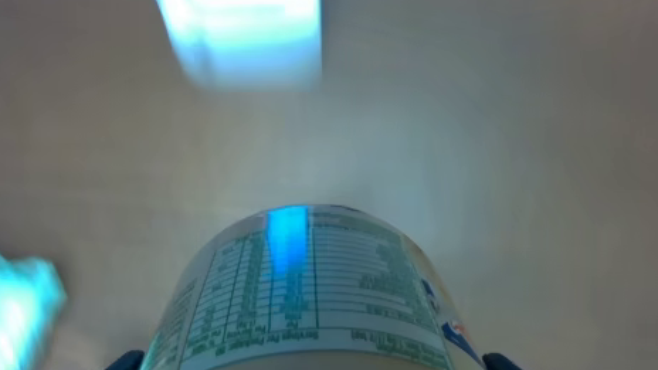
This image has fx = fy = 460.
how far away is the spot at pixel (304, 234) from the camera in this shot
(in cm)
9 cm
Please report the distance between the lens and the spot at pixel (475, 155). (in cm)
31 cm
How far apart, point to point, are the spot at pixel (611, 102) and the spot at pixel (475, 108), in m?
0.09 m
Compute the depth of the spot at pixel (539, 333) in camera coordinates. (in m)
0.29 m
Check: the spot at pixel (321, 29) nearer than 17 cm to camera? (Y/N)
N
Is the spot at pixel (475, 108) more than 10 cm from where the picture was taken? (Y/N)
Y
